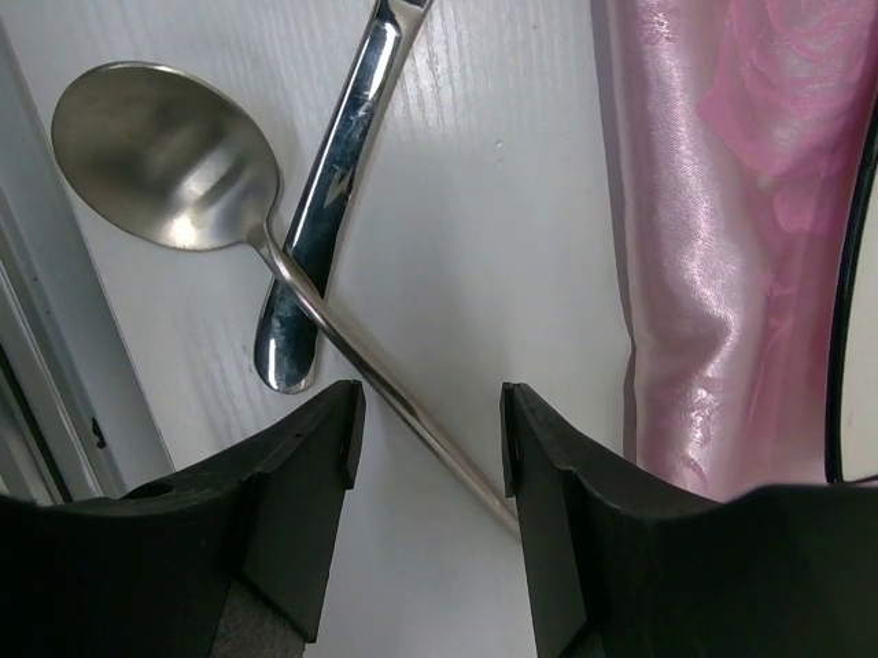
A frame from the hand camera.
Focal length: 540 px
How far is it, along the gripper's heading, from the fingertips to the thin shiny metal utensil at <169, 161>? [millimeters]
35 millimeters
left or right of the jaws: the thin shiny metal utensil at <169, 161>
left
